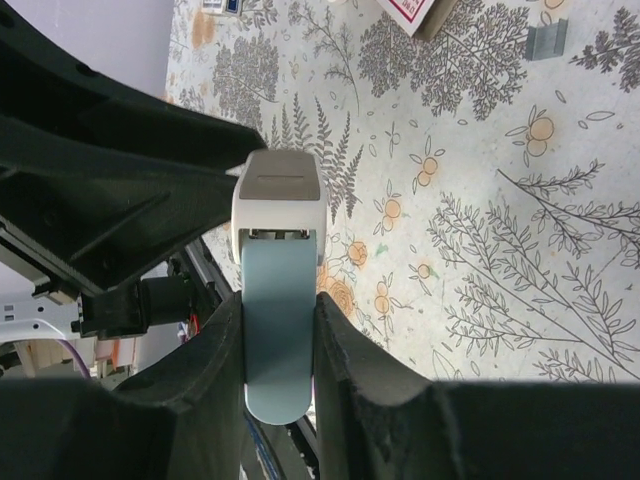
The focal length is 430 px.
Give me the range from the camera to the stapler at (x=279, y=251). Measure in centimetres. Number only. 12.3
Camera-to-point at (x=599, y=190) range in centimetres? Number only. 17.7
Is the point at (x=156, y=259) less than 11 centimetres away from where the picture was taken? Nope.
What's the distance to the point at (x=107, y=241) from the camera position in centimetres? Number only. 17.3
Q: distance between the point at (x=485, y=93) and the point at (x=599, y=190) in centimetres? Number only. 7.0
Determine whether the point at (x=566, y=379) is located at a distance greater than 12 centimetres from the camera. Yep.
Tell me the distance from the viewpoint to the point at (x=157, y=187). Measure in centimetres. Number only. 15.7
Give me the range from the camera to the point at (x=614, y=215). Measure in centimetres. Number only. 17.3
